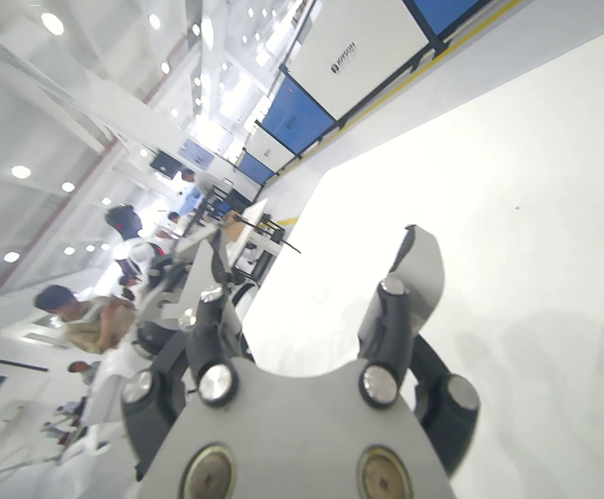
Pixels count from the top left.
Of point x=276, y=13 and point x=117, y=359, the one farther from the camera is point x=276, y=13.
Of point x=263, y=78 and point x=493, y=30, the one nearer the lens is point x=493, y=30.
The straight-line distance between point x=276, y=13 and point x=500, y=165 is 5.78m.
